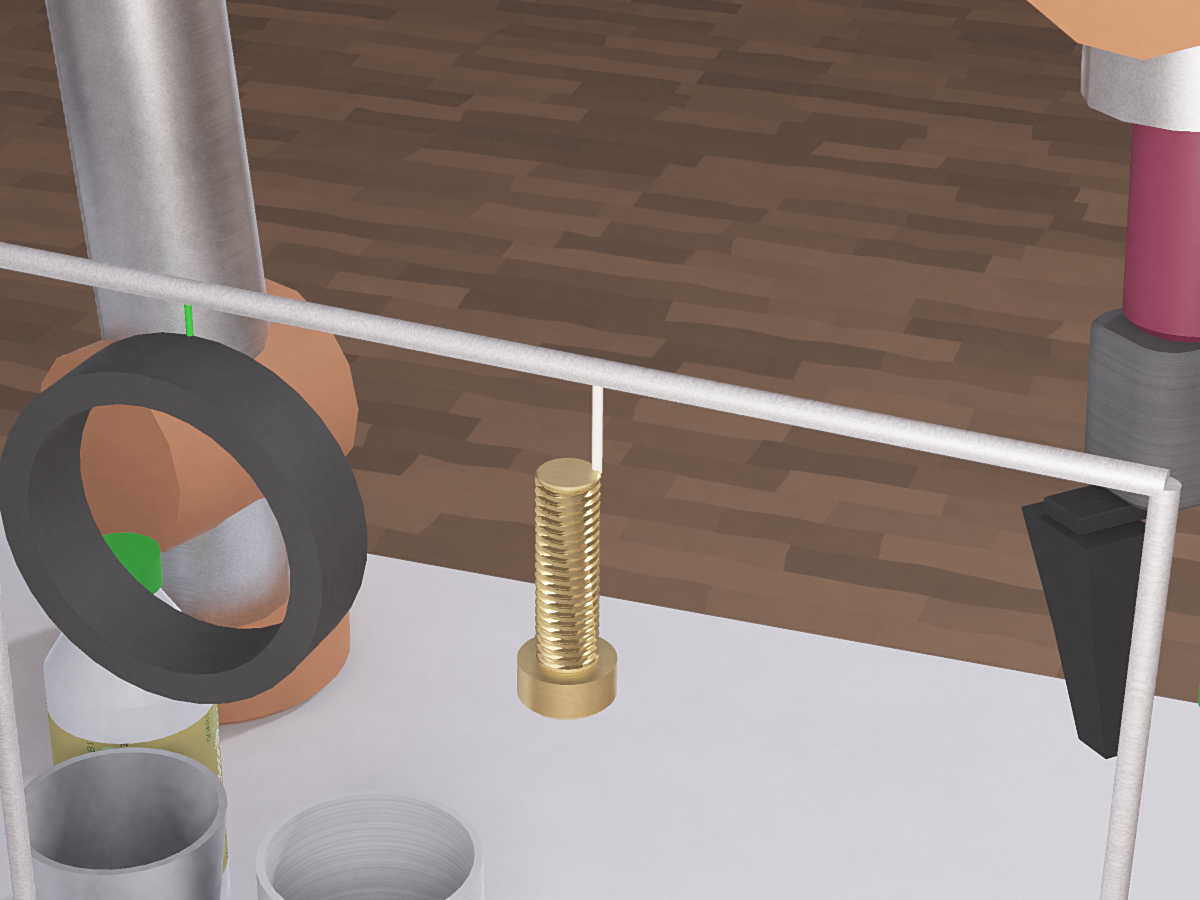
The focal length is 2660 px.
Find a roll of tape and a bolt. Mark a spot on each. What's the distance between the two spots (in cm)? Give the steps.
Roll of tape: at (102, 584), depth ≈ 69.7 cm
Bolt: at (567, 599), depth ≈ 63.9 cm
Gap in the image plane ≈ 12.3 cm
Depth gap = 69.7 - 63.9 = 5.8 cm
Straight-line distance = sqrt(gap in the image plane^2 + depth gap^2) = sqrt(12.3^2 + 5.8^2) = 13.6 cm
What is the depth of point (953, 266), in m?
3.10
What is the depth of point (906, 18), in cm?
386.7
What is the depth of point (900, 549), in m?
2.52
